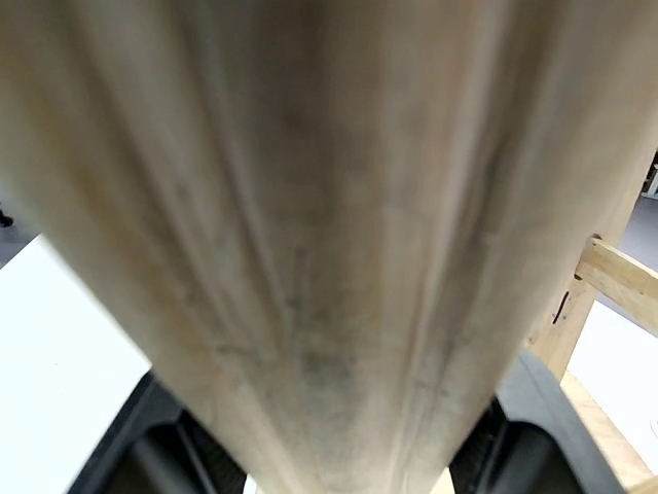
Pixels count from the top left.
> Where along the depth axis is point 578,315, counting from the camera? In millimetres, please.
around 205 mm
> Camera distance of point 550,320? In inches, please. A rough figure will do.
around 8 in
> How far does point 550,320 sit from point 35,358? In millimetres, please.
around 378 mm
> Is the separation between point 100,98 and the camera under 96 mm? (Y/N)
Y
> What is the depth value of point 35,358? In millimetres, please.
around 243 mm
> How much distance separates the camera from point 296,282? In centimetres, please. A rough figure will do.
around 5 cm
